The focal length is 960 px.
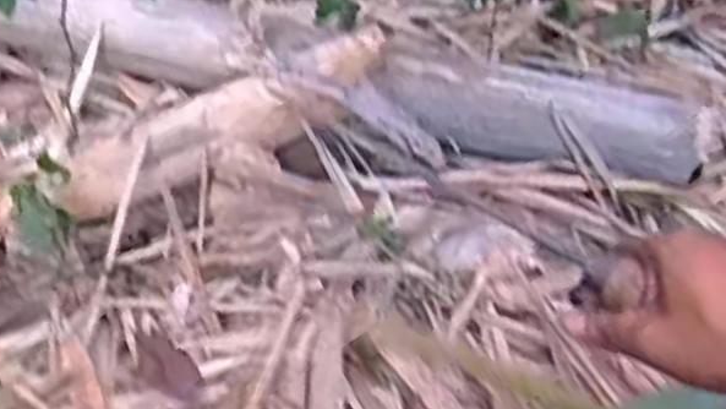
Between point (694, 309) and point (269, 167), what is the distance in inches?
23.16

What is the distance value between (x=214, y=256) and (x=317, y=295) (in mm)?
119

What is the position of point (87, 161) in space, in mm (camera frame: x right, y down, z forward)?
(-283, -44, 966)

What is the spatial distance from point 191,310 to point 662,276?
1.716ft

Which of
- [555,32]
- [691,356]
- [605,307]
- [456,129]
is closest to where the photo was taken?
[691,356]

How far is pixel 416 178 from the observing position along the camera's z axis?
1.039 meters

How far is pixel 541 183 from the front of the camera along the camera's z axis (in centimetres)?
103.1

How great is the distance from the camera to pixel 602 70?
46.74 inches

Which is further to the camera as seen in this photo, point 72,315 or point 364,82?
point 364,82

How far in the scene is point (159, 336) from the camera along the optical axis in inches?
35.20

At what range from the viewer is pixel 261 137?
98.0 cm

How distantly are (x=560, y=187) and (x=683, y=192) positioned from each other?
0.125 meters

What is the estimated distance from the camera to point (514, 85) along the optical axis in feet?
3.453

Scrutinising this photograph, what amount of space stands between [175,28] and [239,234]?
25.9cm

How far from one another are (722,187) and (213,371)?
1.909 ft

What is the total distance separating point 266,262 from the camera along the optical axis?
943mm

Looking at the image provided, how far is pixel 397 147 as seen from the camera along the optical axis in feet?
3.399

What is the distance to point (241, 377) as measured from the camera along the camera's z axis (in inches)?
34.51

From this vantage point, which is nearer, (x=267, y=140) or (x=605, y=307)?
(x=605, y=307)

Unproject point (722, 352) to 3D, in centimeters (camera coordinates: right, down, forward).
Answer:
(16.2, 6.6, 45.1)

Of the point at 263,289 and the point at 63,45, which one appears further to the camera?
the point at 63,45

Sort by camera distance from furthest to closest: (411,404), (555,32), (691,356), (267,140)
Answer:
(555,32)
(267,140)
(411,404)
(691,356)

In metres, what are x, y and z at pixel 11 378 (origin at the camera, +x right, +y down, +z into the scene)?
(-0.320, 0.159, 0.866)
